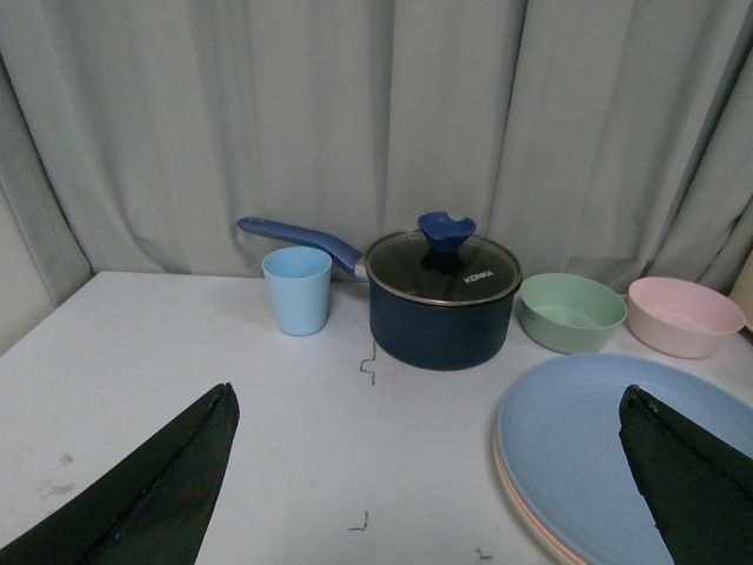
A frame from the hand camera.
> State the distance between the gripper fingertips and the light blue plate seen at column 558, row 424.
36.9 cm.
